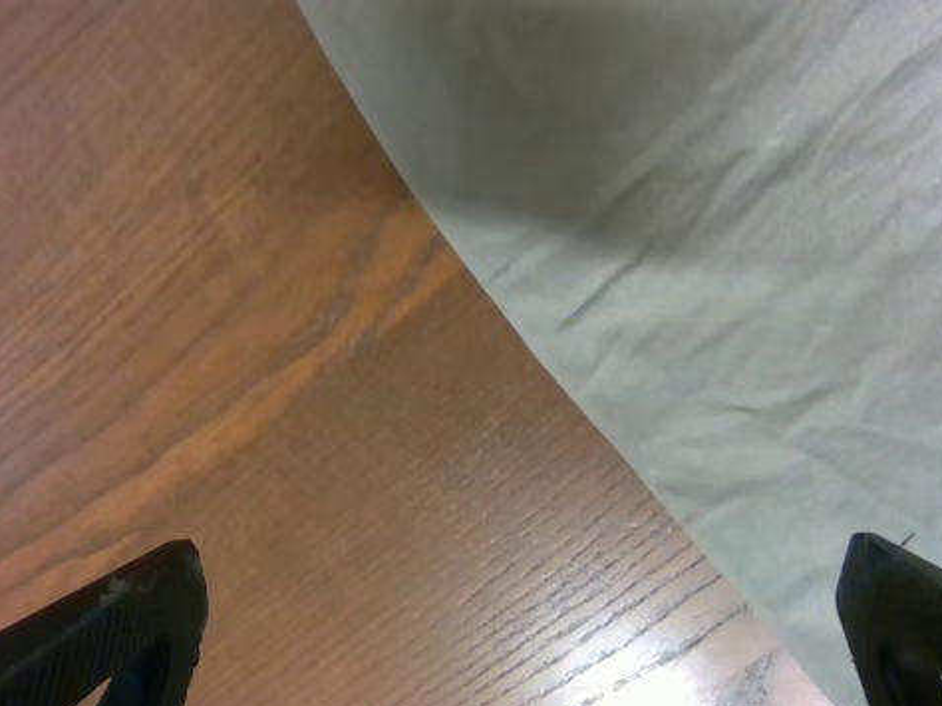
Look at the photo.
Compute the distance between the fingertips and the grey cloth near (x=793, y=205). Approximately 168 mm.
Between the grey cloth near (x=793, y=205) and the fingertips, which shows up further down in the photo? The fingertips.
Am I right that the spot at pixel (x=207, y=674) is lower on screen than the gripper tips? Yes.
